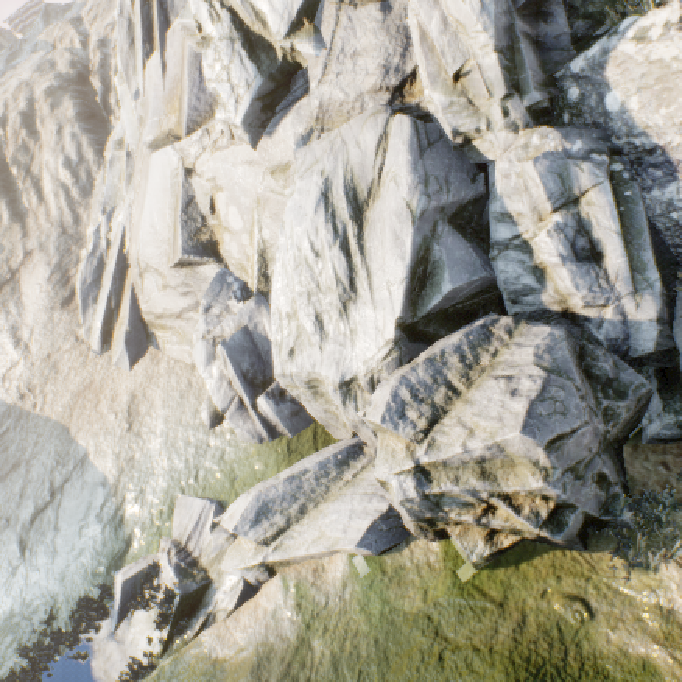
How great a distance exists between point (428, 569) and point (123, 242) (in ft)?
58.0

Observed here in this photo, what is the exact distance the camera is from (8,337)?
2302 cm

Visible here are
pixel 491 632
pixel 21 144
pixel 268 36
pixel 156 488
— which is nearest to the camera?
pixel 491 632

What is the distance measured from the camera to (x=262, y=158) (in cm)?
1318

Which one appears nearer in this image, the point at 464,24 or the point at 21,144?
the point at 464,24

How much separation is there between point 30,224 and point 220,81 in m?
18.9

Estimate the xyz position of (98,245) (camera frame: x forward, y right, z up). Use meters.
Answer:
(21.58, -10.69, 4.30)

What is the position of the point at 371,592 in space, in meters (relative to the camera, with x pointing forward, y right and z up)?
(8.47, 0.49, -4.03)

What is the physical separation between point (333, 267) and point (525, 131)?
4177 millimetres

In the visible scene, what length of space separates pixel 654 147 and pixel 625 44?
1.56 metres

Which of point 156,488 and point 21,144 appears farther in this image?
point 21,144

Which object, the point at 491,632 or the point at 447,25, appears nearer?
the point at 491,632

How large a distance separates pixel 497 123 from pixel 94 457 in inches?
626

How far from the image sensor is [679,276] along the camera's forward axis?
7.14 metres

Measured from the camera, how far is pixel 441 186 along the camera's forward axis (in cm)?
878

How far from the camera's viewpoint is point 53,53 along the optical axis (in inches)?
1337

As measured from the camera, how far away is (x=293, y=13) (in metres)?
11.1

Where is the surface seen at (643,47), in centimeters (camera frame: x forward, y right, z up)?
(681, 431, 420)

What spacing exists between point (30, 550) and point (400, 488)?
14.3 metres

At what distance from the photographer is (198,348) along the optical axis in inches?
593

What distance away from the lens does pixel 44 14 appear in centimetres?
5420

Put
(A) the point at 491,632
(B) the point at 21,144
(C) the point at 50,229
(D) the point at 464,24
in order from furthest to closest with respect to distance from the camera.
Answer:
(B) the point at 21,144
(C) the point at 50,229
(D) the point at 464,24
(A) the point at 491,632

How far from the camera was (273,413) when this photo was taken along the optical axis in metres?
12.8
